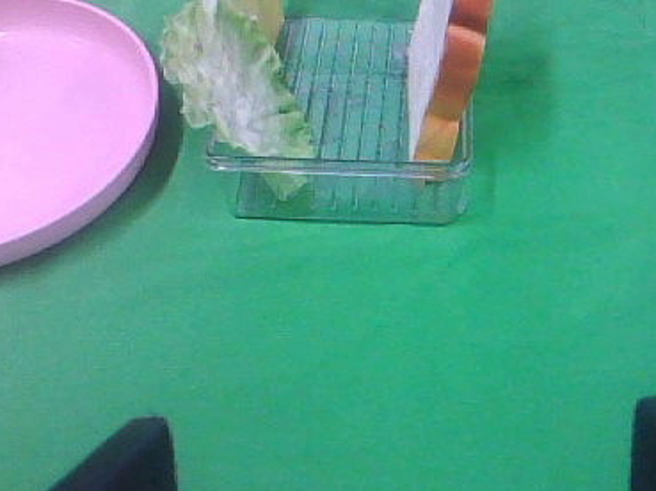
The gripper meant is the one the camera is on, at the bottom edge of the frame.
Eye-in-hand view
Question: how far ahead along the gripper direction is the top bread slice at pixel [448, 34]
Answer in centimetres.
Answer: 31.8 cm from the fingertips.

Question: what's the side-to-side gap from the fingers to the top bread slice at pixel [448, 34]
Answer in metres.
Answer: My estimate is 0.033 m to the right.

